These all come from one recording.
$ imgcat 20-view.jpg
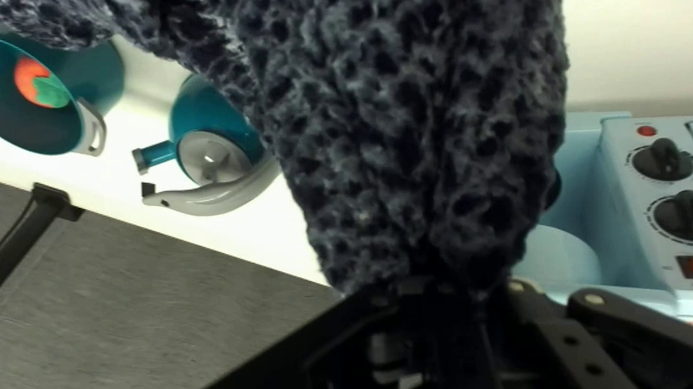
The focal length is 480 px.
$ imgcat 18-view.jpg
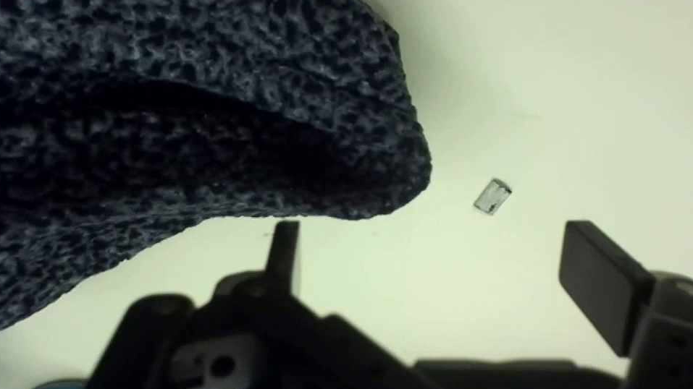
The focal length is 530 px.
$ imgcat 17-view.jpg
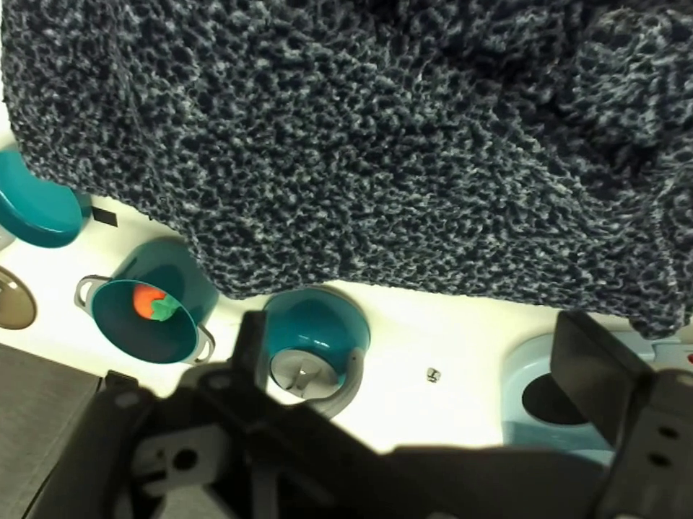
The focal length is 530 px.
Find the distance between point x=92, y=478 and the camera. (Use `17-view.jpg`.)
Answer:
Roughly 8 centimeters from the viewpoint.
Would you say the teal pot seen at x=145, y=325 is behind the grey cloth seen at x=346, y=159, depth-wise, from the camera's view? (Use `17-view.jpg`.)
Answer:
Yes.
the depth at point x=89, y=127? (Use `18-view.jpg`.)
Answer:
The depth is 27 centimeters.
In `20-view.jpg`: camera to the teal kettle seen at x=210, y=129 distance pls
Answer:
The teal kettle seen at x=210, y=129 sits about 41 centimeters away.
